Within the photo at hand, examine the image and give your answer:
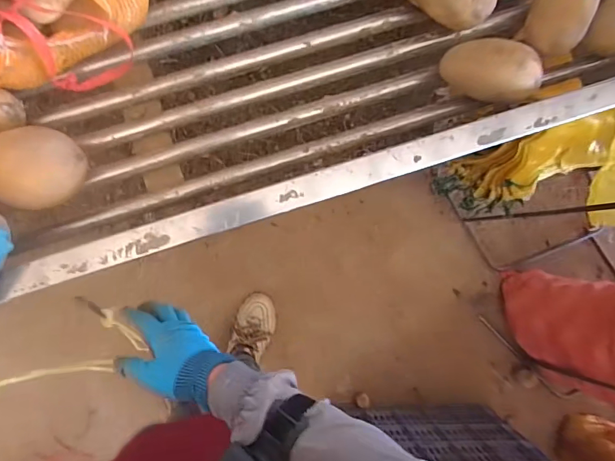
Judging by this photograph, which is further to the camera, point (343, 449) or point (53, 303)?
point (53, 303)

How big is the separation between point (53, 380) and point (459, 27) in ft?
4.357

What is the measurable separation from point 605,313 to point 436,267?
1.342ft

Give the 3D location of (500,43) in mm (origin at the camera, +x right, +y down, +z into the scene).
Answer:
(166, -167, 402)

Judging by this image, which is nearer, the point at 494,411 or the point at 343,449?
the point at 343,449

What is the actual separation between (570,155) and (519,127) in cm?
88.5

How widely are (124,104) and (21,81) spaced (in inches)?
3.58

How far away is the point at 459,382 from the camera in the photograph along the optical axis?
144.4cm

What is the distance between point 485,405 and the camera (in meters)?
1.459

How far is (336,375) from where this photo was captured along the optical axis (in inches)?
50.89

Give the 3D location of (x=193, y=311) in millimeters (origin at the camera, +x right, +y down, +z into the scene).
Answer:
(-348, 243, 1258)

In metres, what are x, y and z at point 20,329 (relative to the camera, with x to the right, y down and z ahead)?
(-0.813, 0.281, 1.110)

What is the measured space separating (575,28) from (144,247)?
436 mm

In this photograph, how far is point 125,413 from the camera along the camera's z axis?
1189 millimetres

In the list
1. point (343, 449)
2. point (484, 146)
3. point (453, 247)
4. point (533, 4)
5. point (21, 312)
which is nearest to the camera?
point (343, 449)

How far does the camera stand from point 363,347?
1334 mm

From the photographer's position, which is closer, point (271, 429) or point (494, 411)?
point (271, 429)

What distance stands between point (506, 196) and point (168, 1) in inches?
34.45

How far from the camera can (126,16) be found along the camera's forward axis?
0.339 metres

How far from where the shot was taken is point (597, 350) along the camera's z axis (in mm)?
1182

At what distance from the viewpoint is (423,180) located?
4.434 feet

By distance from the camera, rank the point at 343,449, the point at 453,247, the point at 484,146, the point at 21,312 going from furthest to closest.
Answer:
the point at 453,247, the point at 21,312, the point at 484,146, the point at 343,449

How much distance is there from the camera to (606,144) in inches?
44.01
